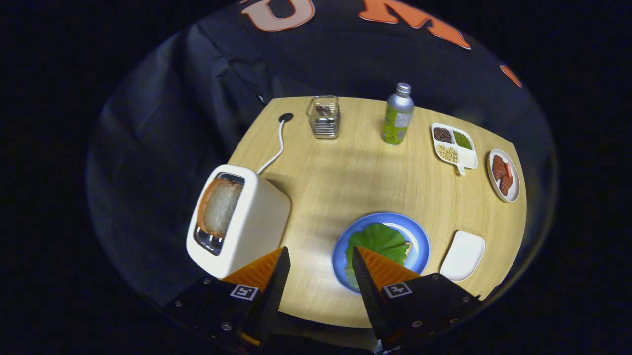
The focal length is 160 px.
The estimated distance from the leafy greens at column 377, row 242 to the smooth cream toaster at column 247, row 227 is 249 mm.
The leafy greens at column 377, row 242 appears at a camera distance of 296 mm.
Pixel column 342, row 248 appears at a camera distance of 312 mm.
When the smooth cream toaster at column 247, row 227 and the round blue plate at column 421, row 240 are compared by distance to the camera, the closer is the smooth cream toaster.
